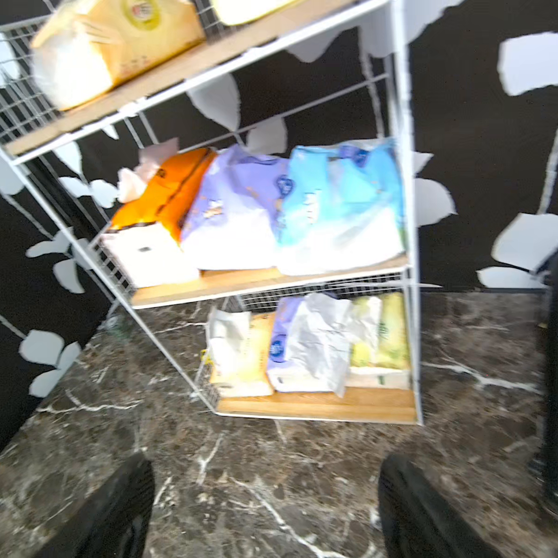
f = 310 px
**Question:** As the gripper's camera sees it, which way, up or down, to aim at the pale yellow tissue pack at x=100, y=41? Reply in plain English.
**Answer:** Pointing the TCP at the pale yellow tissue pack at x=100, y=41 means moving it in the image up.

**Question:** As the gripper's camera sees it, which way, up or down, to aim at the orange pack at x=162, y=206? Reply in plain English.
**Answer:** Pointing the TCP at the orange pack at x=162, y=206 means moving it in the image up.

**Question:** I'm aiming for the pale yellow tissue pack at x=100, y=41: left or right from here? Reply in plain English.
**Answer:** To line up with the pale yellow tissue pack at x=100, y=41, the gripper must shift left.

